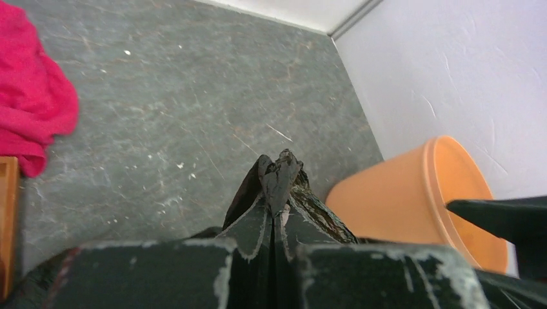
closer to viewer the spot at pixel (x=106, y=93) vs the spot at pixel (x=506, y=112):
The spot at pixel (x=106, y=93)
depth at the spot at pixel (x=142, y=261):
32 mm
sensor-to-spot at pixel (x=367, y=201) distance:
491 mm
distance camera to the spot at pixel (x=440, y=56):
708 mm
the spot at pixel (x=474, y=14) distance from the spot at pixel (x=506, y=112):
242 mm
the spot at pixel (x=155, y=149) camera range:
412 mm
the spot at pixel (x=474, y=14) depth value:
649 mm
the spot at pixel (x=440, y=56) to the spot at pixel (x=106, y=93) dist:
752 mm
